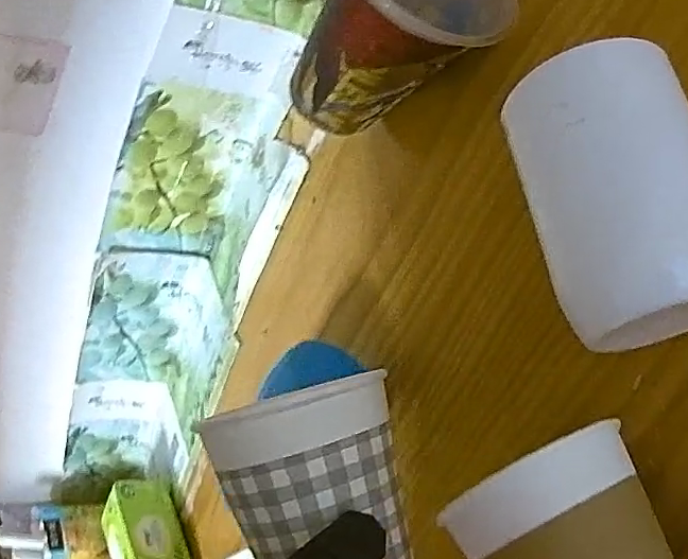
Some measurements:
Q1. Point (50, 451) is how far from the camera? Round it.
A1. Estimated at 25 in.

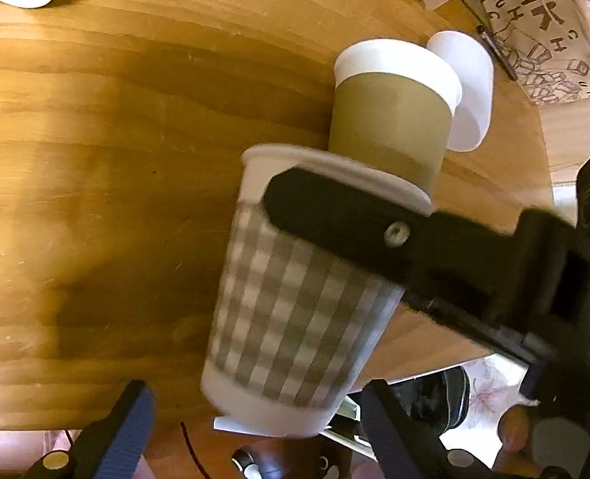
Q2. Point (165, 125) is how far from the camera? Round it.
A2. Estimated at 6 in.

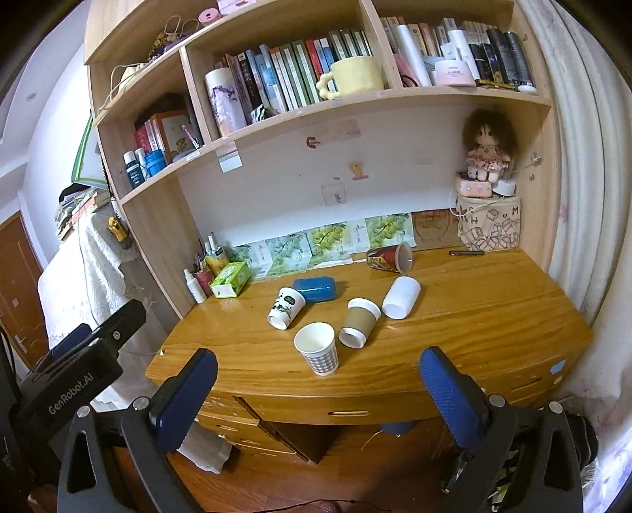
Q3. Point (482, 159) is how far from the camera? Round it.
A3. Estimated at 20 in.

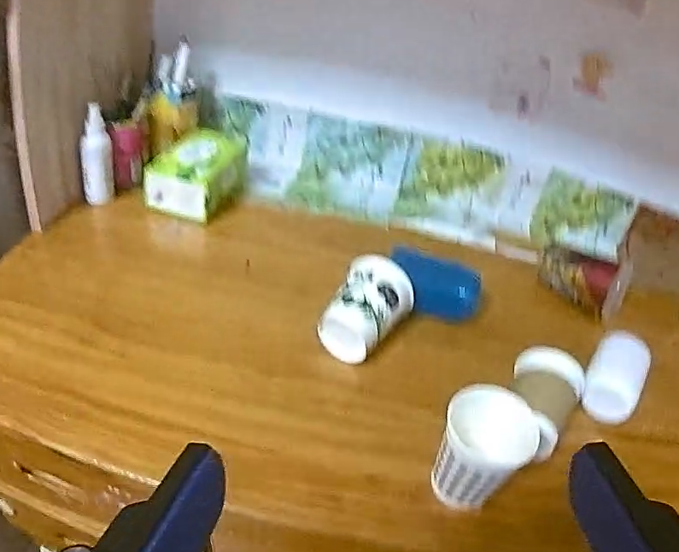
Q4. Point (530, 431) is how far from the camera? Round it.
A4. Estimated at 14 in.

